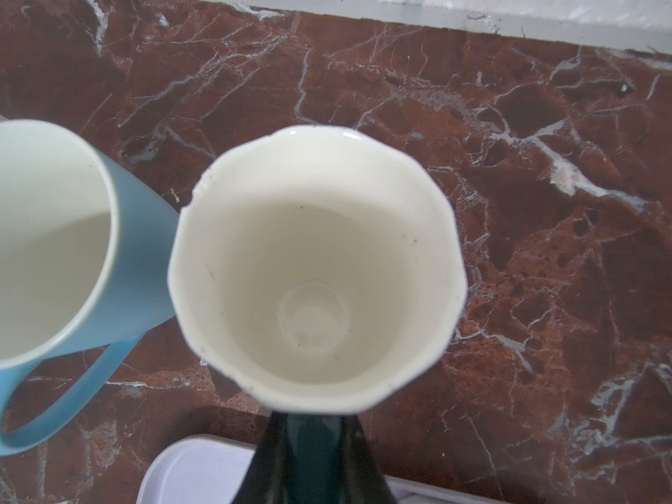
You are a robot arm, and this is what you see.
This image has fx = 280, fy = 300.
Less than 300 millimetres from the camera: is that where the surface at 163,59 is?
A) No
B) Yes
B)
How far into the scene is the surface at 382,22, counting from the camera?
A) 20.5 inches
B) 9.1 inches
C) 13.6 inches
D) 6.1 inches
B)
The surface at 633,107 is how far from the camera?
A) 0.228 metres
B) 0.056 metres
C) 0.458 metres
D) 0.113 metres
A)
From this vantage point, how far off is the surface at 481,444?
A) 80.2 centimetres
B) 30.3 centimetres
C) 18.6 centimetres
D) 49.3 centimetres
C)
